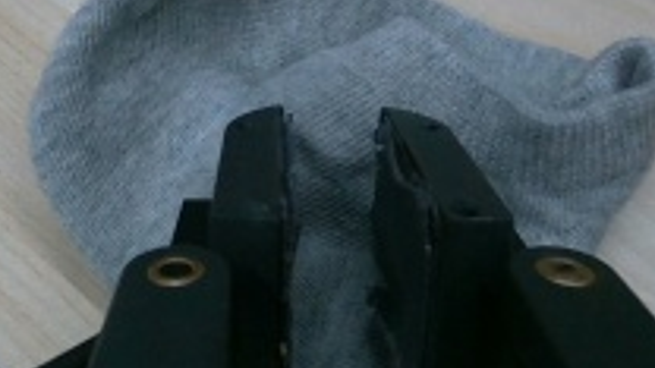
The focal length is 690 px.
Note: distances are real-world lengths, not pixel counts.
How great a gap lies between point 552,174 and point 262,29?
4.8cm

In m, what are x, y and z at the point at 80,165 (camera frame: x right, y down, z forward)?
(-0.034, -0.003, 0.093)

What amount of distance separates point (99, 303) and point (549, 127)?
0.238ft

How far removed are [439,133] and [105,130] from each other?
1.81 inches

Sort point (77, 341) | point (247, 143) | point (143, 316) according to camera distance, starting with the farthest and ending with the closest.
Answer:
point (77, 341) → point (247, 143) → point (143, 316)

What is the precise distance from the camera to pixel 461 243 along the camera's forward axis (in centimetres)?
7.2

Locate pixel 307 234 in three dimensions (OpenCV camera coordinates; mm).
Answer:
(-3, 7, 96)

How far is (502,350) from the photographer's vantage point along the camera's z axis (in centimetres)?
7.4

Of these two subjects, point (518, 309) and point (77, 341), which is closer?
point (518, 309)

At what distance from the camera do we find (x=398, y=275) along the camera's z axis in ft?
0.274

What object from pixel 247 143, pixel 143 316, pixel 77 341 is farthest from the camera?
pixel 77 341

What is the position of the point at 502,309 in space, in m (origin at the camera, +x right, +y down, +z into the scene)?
(0.018, 0.013, 0.073)

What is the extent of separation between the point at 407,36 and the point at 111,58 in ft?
0.144

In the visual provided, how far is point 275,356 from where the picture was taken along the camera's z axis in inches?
2.91

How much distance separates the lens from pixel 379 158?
0.090m

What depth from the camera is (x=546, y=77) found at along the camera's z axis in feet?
0.372

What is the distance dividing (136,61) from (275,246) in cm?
4.1

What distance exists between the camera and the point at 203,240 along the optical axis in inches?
3.10

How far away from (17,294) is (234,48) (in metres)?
0.054

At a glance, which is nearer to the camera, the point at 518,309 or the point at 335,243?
the point at 518,309

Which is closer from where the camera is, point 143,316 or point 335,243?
point 143,316

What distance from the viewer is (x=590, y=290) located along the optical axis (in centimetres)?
6.9

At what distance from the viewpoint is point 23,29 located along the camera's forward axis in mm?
130
